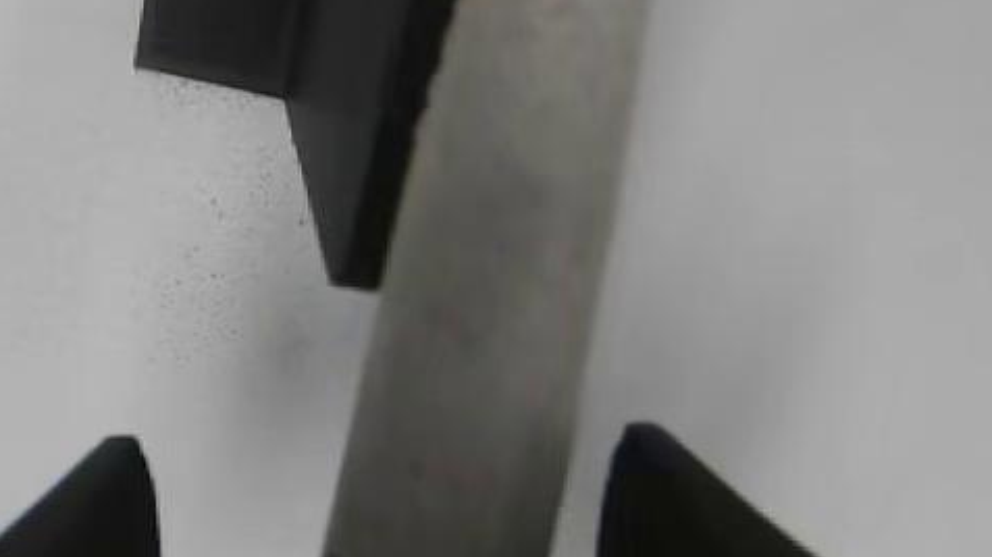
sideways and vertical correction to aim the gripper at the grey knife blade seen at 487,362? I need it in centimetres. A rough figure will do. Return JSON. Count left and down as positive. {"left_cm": -1, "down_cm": -4}
